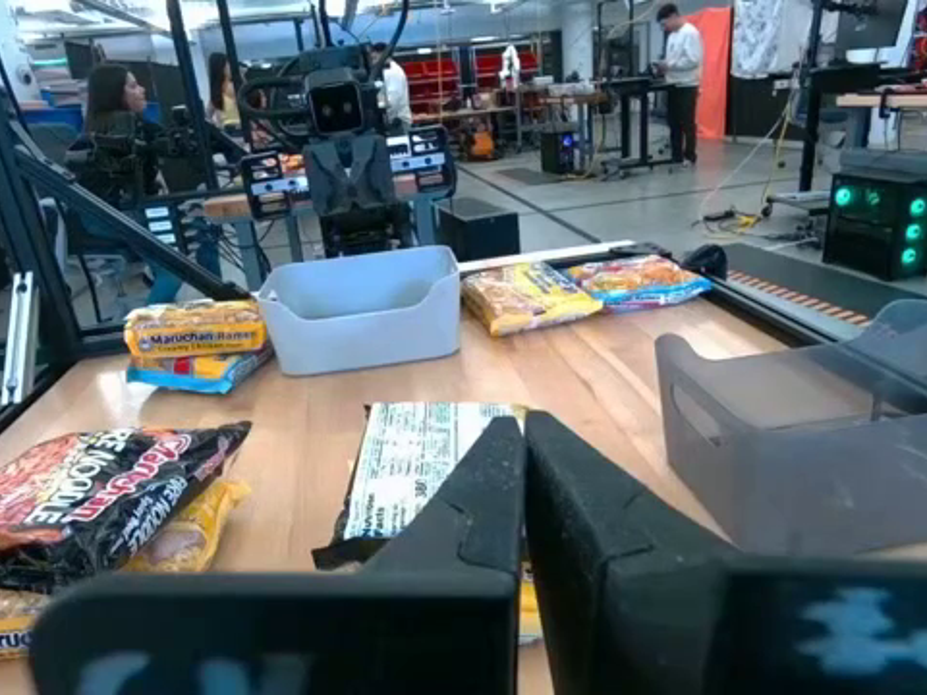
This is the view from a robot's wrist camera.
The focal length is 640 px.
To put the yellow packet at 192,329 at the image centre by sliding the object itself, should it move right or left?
right
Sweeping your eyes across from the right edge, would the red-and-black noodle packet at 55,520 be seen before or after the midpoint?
after
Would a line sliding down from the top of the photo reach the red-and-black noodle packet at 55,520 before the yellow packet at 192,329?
no
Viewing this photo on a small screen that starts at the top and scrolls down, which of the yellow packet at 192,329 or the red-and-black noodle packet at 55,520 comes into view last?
the red-and-black noodle packet
